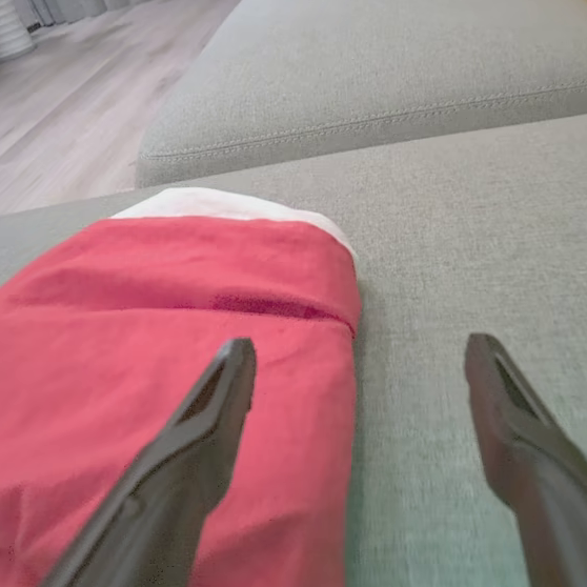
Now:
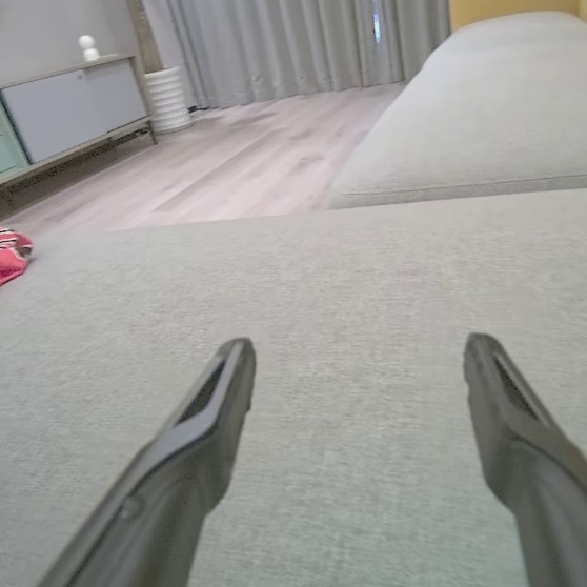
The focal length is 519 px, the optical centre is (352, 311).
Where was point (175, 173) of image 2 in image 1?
[16, 112]
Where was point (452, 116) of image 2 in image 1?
[278, 38]
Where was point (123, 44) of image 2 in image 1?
out of view
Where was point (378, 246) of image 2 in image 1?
hidden
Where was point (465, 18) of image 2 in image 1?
out of view
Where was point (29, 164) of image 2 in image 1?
out of view
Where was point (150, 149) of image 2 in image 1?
out of view
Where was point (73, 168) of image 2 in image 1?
out of view
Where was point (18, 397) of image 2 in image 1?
out of view
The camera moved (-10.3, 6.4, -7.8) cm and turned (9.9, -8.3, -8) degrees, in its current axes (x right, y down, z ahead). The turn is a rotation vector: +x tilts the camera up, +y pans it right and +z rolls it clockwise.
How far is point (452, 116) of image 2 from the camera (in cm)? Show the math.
Match in image 1: (278, 38)
Lens distortion: small
Without the rotation = (278, 38) rotated by (-9.9, 8.3, 8) degrees = (386, 143)
Disparity in x = 386 - 452 = -66 px
Pixels from centre = 386 - 352 = 34 px
Depth = (focal length · move right - pixels from centre · move ahead) / disparity = (519 · (-10.3) - 34 · (-7.8)) / (-66) = (-5345.7 - (-265.2)) / (-66) = -5080.5 / (-66) = 77.0 cm
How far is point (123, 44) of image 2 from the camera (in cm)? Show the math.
Match in image 1: out of view, so can't triangulate
Estimated depth ≈ 325.6 cm
